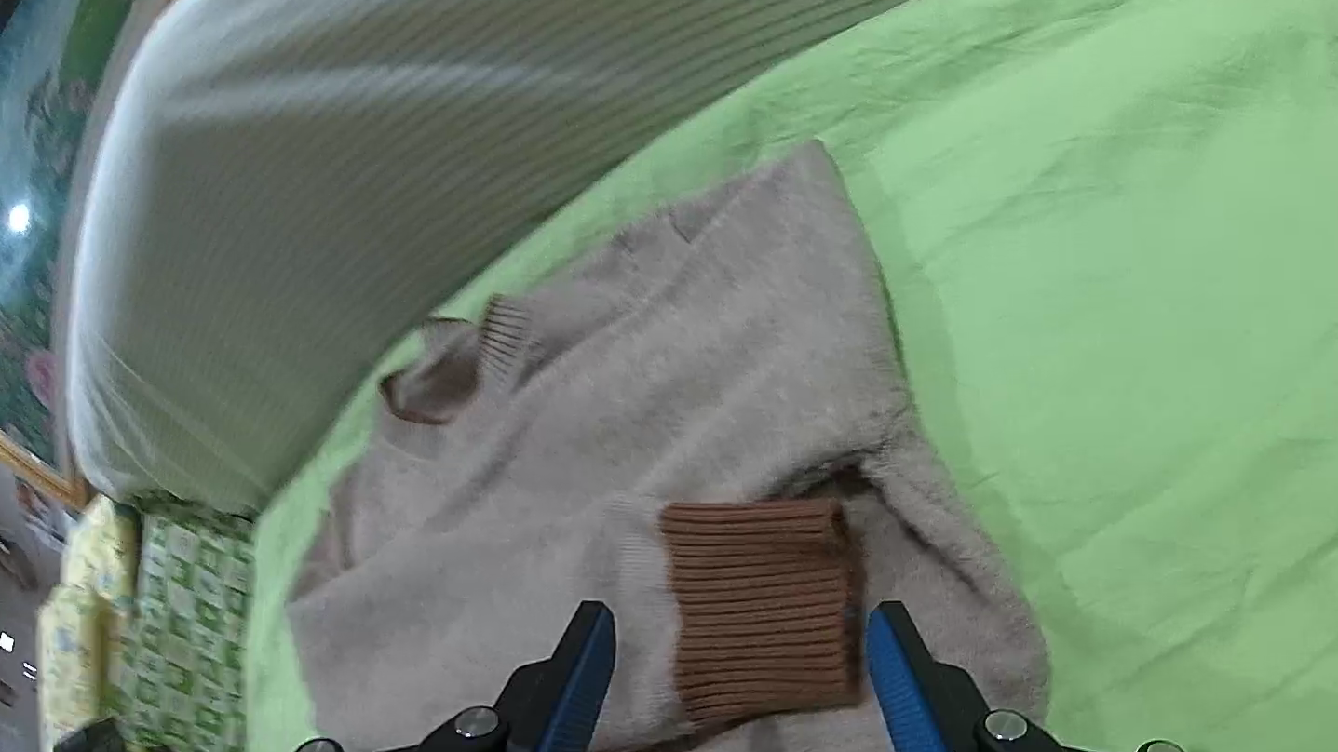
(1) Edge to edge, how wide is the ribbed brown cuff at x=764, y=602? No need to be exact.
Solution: ~6 cm.
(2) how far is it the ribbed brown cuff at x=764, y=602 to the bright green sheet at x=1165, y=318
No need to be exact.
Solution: ~17 cm.
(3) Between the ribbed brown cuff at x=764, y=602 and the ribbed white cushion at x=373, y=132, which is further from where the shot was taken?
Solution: The ribbed white cushion.
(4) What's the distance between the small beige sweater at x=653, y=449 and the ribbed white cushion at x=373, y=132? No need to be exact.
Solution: ~25 cm.
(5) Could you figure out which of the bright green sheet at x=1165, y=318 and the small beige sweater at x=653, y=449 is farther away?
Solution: The small beige sweater.
